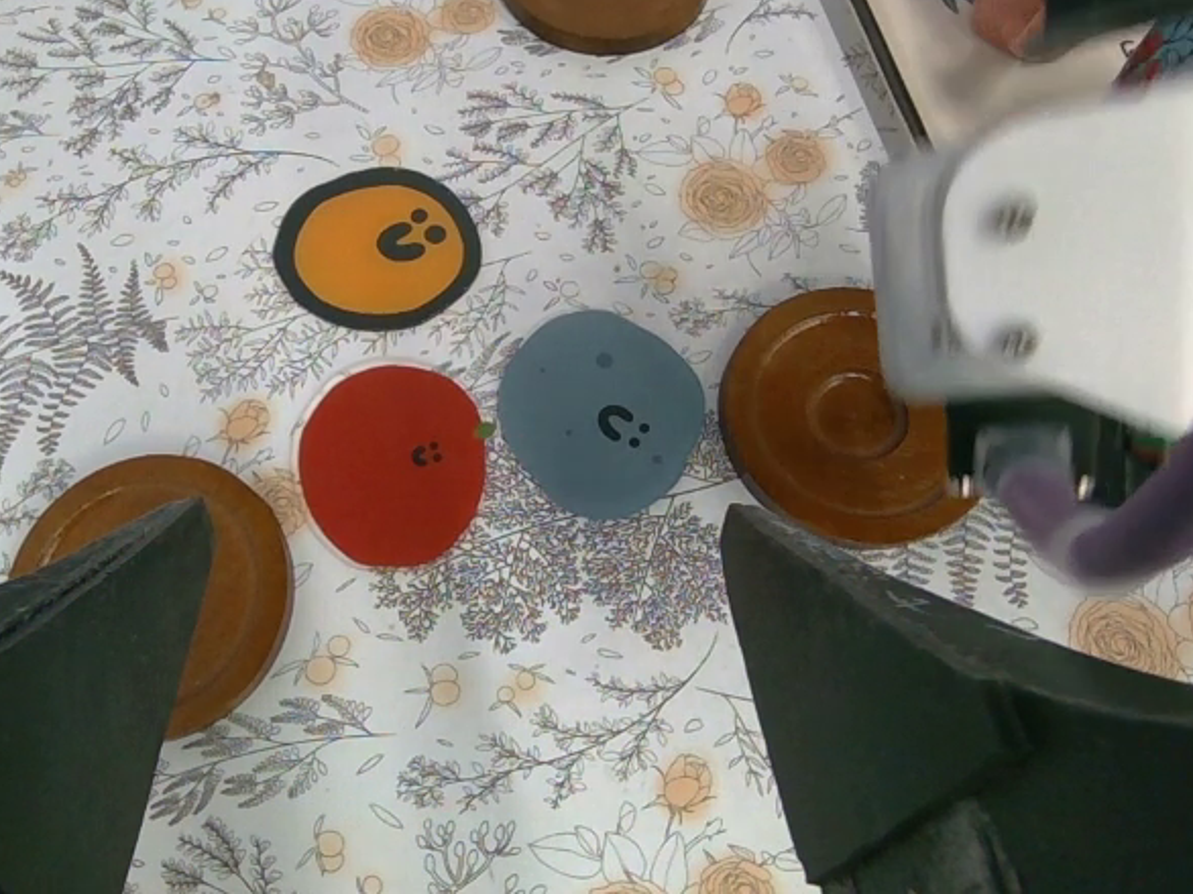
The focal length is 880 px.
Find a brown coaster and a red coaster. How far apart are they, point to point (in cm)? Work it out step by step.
Brown coaster: pixel (833, 447), depth ~ 35.0 cm
Red coaster: pixel (395, 451), depth ~ 35.9 cm
Offset in the image plane ~ 17.6 cm
Depth offset = 35.9 - 35.0 = 0.9 cm
Total distance = sqrt(offset in the image plane**2 + depth offset**2) = sqrt(17.6**2 + 0.9**2) = 17.6 cm
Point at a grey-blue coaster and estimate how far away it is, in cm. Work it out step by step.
Location: (599, 385)
Opposite edges: (527, 339), (673, 485)
Size in the image = sqrt((673 - 527)**2 + (485 - 339)**2) = 206 px
Physical size ~ 8.5 cm
Depth = focal length * physical size / size in the image = 880 * 8.5 / 206 = 36.3 cm
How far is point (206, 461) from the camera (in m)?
0.360
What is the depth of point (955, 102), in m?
0.406
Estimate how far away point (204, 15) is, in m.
0.442
